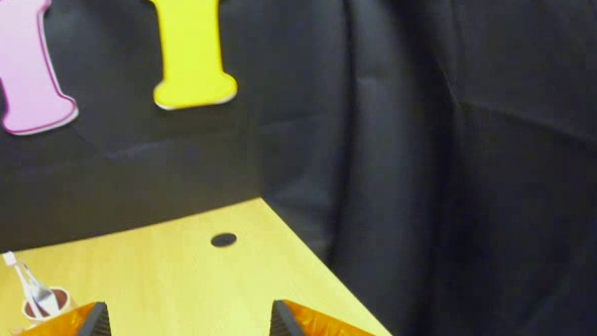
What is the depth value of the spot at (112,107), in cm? 51.4
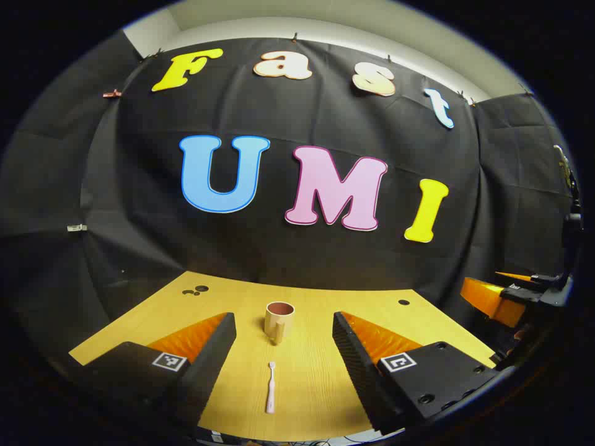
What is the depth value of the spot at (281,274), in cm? 78.3
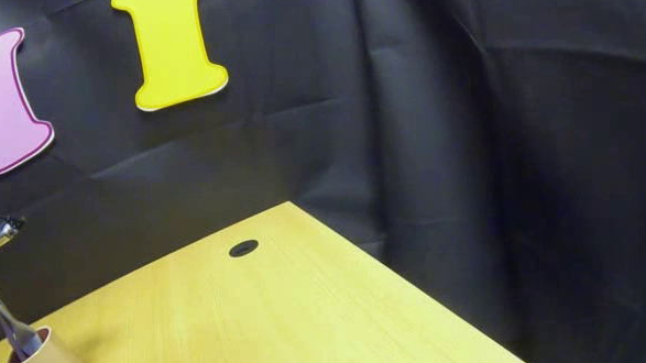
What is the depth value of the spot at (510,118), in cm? 45.5
